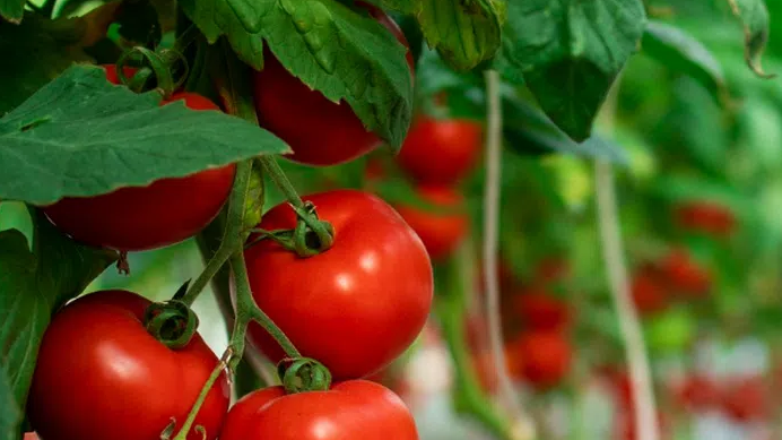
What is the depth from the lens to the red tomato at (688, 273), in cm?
189.6
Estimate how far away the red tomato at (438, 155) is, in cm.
92.1
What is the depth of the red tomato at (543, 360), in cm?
164.9
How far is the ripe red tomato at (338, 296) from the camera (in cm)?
45.7
